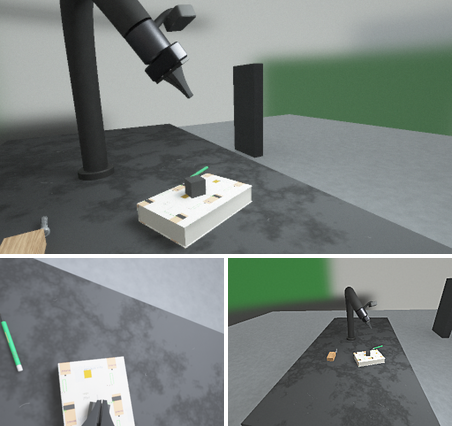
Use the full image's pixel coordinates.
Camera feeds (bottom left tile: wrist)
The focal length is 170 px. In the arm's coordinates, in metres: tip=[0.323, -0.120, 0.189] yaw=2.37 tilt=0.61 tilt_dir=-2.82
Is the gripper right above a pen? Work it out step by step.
Pen: pixel (11, 344)
Spot straight below the gripper: (77, 397)
Gap right in the image: about -0.122 m
Gap up in the image: about 0.092 m
Image right, in the arm's axes = (cos(yaw), sin(yaw)) = (cos(2.37), sin(2.37)) = (-0.717, 0.697)
Image up, in the arm's axes = (-sin(yaw), cos(yaw)) = (-0.697, -0.717)
Move = gap right * image right + gap up * image up = -0.122 * (-0.717, 0.697) + 0.092 * (-0.697, -0.717) = (0.023, -0.151) m
Target = tip + move = (0.323, -0.120) + (0.023, -0.151) = (0.346, -0.271) m
Distance to move = sqrt(0.023^2 + (-0.151)^2) = 0.153 m
Lined up (within 0.02 m)? 0.153 >= 0.02, so no
